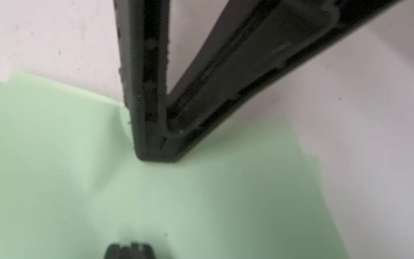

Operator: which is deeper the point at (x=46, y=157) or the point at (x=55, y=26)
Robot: The point at (x=55, y=26), by depth.
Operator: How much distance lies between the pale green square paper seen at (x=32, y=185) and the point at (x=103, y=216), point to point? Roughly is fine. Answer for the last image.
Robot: It's about 24 mm.
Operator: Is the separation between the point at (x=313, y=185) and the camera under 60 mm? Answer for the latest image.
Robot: No.
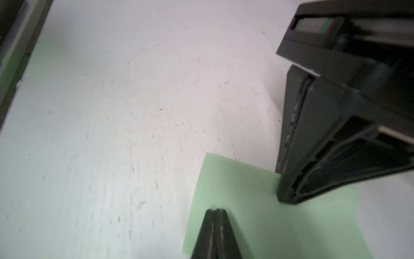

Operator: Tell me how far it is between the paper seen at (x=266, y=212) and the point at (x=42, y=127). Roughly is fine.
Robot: roughly 168 mm
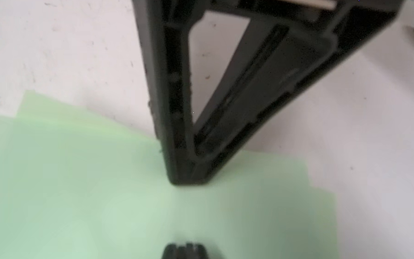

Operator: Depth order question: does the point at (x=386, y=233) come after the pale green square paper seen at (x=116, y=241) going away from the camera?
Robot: Yes.
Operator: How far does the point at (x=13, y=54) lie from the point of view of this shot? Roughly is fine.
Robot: Somewhere near 120 mm.
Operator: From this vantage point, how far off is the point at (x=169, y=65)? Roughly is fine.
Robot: I'd estimate 79 mm.
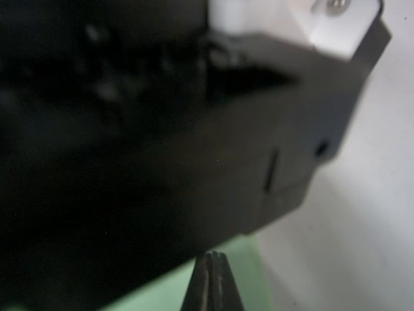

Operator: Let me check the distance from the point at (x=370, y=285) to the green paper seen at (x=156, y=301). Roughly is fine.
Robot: Estimated: 110 mm.
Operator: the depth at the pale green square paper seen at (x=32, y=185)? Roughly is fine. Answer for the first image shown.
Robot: It's 103 mm away.
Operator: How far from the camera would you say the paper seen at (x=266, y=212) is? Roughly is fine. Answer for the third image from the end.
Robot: The paper seen at (x=266, y=212) sits about 102 mm away.
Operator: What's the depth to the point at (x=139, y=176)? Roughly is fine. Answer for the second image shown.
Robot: Depth: 107 mm.
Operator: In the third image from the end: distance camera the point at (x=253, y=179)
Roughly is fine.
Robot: I'd say 112 mm.
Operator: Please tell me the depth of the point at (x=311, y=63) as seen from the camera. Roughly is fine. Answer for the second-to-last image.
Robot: Around 85 mm.
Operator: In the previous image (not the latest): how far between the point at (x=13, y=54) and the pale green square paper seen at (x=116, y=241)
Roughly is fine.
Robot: Approximately 82 mm.
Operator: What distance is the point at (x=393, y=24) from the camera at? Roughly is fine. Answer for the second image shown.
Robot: Depth: 54 mm.
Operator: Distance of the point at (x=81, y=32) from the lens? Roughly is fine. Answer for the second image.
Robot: Maybe 172 mm.
